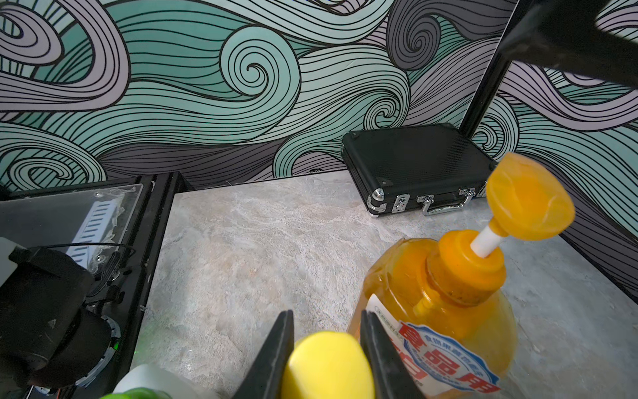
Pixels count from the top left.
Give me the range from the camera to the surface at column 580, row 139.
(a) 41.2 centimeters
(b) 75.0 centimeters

a

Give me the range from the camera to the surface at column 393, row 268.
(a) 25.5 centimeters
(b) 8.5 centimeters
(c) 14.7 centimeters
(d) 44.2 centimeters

c

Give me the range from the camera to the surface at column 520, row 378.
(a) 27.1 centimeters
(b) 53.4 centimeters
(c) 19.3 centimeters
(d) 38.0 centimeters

a

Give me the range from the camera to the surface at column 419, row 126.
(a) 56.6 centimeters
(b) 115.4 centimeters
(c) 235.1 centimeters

a

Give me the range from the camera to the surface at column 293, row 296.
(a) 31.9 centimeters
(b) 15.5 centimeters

a

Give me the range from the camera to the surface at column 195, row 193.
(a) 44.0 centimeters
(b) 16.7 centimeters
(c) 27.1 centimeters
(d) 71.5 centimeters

a

